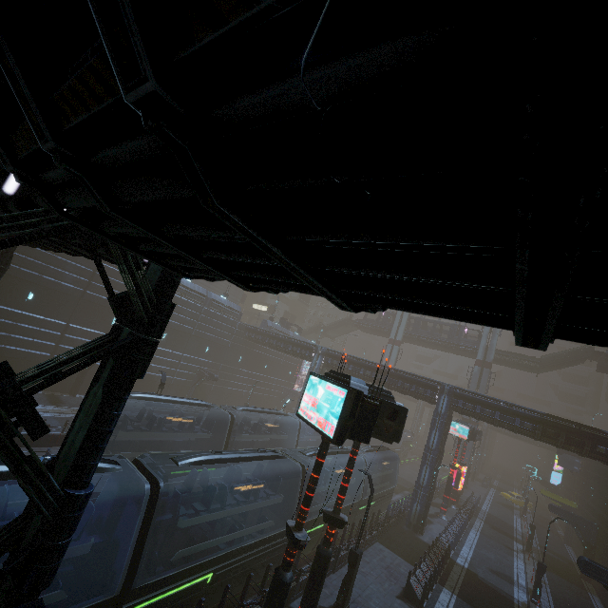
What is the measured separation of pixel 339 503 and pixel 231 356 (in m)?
33.2

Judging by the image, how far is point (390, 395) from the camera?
11.0 m

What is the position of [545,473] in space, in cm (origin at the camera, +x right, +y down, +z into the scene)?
(5895, 4135, 7412)

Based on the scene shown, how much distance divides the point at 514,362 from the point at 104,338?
176 feet

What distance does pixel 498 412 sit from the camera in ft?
78.8

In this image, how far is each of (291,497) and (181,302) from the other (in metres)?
25.5

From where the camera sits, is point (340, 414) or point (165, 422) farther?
point (165, 422)

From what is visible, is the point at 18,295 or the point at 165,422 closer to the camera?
the point at 165,422

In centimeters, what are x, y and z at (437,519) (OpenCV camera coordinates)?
(1292, 2084, 2944)

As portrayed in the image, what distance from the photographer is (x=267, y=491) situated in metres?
14.0

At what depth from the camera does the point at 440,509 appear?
30672 mm

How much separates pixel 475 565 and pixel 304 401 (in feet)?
78.7

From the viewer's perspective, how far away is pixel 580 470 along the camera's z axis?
39.3 metres

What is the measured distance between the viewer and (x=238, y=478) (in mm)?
13820

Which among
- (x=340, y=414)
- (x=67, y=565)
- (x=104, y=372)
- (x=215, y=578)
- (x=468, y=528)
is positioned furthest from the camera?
(x=468, y=528)

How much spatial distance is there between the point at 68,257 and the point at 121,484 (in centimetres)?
2363

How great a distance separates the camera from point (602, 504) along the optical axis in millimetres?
29000

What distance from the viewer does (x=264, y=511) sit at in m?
15.6

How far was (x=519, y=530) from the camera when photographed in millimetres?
35500

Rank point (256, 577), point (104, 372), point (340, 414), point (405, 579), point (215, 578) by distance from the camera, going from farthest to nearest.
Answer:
1. point (405, 579)
2. point (256, 577)
3. point (215, 578)
4. point (340, 414)
5. point (104, 372)

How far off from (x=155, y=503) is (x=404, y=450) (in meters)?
52.0

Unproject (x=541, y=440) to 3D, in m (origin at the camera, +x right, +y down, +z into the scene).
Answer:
(17.75, 10.21, 22.77)
